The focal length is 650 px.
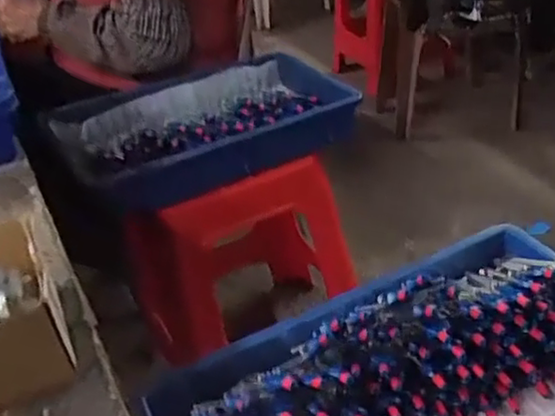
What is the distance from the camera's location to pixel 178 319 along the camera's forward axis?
1.379 meters

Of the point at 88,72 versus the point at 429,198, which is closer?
the point at 88,72

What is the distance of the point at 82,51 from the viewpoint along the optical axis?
117.2 centimetres

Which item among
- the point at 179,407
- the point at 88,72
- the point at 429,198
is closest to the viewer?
the point at 179,407

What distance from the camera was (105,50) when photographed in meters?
1.151

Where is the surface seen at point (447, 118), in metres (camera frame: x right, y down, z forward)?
(0.507, -0.267, 1.875)

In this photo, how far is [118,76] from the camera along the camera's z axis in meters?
1.180

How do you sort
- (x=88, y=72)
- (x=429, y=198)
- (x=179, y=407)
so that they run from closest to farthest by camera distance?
(x=179, y=407)
(x=88, y=72)
(x=429, y=198)

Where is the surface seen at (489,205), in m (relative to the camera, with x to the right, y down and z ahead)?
(0.584, -0.008, 1.705)

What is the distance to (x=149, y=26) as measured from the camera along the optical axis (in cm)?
108.6

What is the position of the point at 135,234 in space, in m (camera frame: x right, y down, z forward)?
(-0.247, 0.053, 1.308)

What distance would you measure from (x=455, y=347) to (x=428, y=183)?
1.166 m

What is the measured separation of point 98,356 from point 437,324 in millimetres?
262

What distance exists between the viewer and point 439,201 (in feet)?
5.557

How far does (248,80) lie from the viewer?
1.187 meters

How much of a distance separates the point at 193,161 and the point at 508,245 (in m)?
0.466

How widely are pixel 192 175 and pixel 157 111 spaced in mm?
191

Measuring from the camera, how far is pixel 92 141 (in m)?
1.142

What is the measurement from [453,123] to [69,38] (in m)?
1.095

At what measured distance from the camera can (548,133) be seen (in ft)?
6.352

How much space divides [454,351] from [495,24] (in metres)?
1.372
